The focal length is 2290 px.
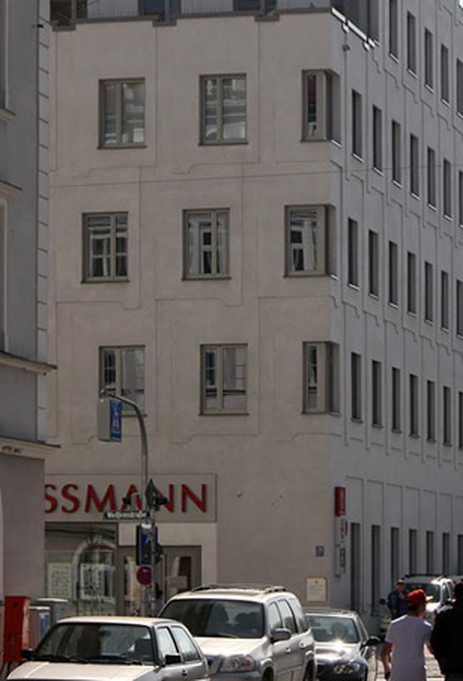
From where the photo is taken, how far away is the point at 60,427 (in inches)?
2353

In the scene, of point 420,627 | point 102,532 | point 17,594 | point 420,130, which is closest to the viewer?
point 420,627

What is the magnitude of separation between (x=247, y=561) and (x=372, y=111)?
13.7 metres

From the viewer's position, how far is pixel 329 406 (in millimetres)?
59002

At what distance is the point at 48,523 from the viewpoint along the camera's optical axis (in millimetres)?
59663

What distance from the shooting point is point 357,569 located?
201 ft

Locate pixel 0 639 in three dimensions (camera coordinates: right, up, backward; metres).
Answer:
(-3.39, -4.39, -34.00)

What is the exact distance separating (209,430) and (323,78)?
31.6 feet

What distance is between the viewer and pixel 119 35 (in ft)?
199

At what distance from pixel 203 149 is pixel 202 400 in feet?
21.5

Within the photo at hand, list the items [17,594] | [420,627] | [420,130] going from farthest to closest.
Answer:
[420,130] > [17,594] > [420,627]

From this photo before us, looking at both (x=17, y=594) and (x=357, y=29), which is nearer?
(x=17, y=594)

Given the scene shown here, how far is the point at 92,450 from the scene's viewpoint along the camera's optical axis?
5956 centimetres

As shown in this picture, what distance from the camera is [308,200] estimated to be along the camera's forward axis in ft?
194

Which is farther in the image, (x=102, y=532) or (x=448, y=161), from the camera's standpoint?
(x=448, y=161)

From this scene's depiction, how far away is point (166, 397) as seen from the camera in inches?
2333

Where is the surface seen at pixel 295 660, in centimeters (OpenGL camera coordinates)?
(88, -438, -3162)

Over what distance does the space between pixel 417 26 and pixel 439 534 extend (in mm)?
15770

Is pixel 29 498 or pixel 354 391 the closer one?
pixel 29 498

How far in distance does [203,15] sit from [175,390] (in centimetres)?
988

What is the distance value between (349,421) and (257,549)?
4633mm

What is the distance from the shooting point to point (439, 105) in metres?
73.5

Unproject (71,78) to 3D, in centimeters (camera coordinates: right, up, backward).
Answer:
(-427, 696, -6090)
